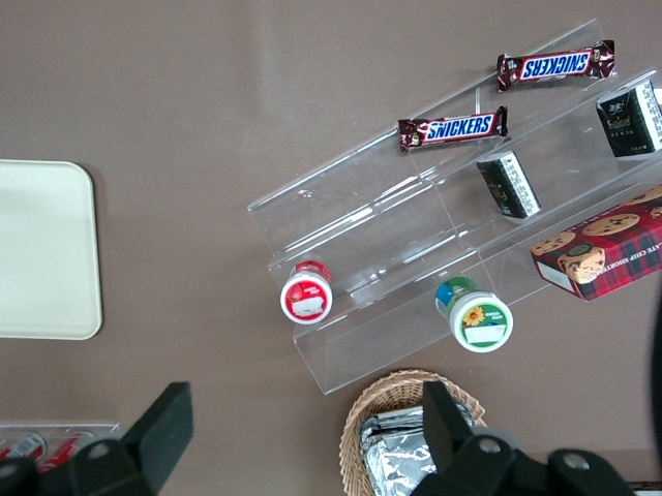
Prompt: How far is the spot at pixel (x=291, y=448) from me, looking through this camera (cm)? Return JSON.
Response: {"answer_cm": 62.6}

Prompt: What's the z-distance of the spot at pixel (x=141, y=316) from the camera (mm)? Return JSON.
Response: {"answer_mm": 590}

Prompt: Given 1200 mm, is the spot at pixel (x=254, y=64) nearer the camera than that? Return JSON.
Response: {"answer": true}

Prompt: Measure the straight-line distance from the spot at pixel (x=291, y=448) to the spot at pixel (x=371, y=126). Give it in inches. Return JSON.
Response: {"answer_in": 19.3}

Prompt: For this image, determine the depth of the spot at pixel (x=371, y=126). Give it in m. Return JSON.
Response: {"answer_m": 0.545}

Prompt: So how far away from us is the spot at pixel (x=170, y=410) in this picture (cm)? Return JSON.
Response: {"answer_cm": 12.3}

